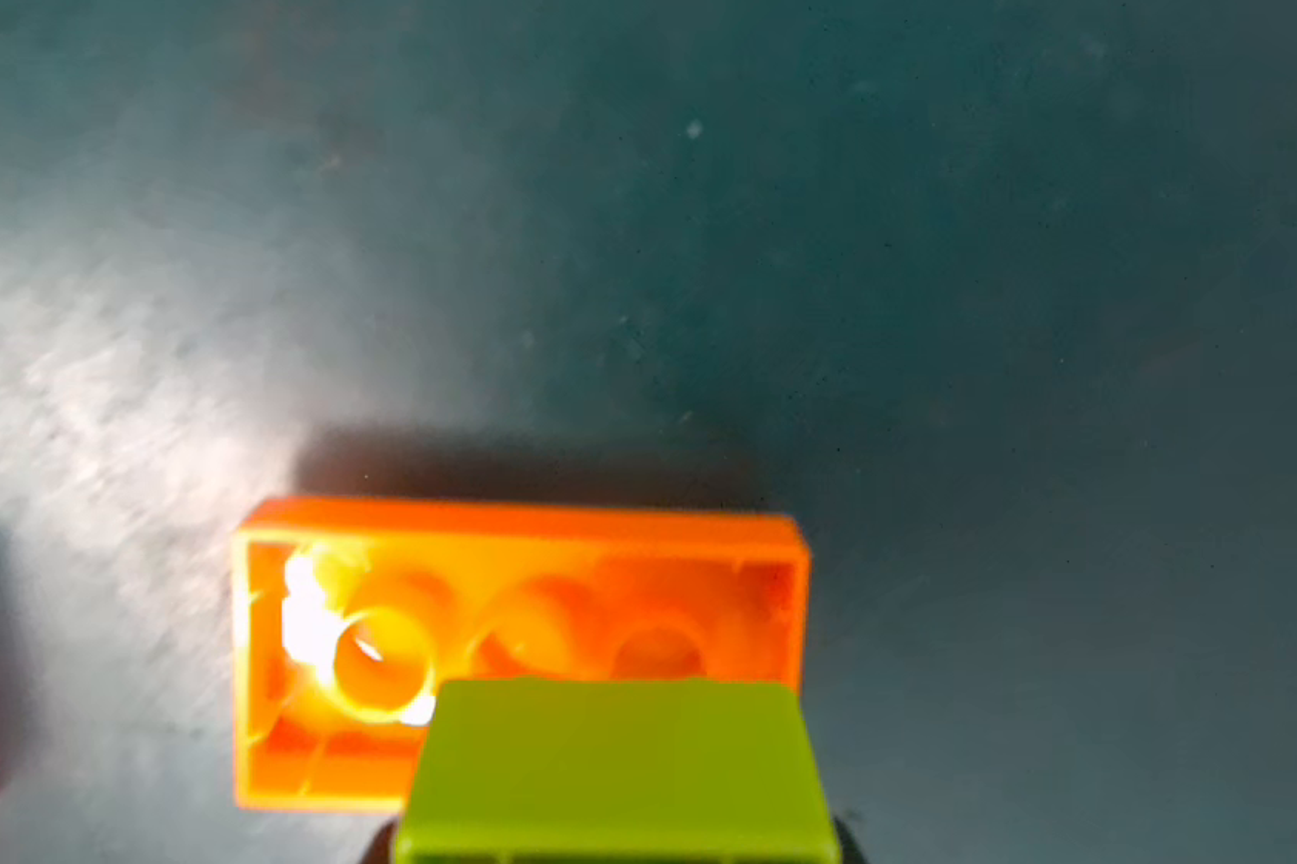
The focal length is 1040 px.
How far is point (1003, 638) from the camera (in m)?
0.136
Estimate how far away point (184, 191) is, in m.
0.126
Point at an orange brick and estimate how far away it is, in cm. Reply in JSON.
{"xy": [521, 606], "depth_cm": 11.5}
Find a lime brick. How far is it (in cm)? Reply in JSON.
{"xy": [615, 766], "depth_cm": 8.1}
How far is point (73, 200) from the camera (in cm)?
12.6
